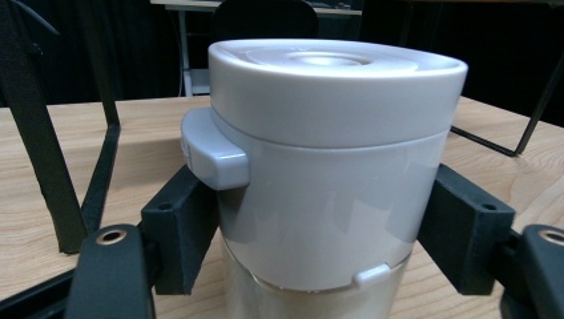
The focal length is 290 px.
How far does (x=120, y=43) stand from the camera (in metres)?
1.723

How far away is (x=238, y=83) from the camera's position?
0.197ft

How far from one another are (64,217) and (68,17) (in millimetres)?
1919

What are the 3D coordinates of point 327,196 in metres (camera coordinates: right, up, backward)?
(0.010, -0.008, -0.064)

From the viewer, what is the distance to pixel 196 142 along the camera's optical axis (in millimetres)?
68

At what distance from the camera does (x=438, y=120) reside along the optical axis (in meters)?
0.065

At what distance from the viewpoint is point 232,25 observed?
40.41 inches

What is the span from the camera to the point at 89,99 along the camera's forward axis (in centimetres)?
177.8

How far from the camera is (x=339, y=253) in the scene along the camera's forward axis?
71 millimetres

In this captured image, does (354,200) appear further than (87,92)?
No

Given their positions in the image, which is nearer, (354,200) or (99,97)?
(354,200)

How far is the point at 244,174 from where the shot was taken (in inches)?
2.62

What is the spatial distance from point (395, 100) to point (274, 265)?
5.0cm

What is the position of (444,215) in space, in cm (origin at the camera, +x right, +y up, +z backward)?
(4.5, -1.6, -7.9)

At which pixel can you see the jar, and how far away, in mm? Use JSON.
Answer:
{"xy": [326, 133], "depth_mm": 58}

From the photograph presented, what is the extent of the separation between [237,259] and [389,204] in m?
0.046

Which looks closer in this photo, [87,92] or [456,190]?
[456,190]

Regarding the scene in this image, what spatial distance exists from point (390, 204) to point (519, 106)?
1288mm
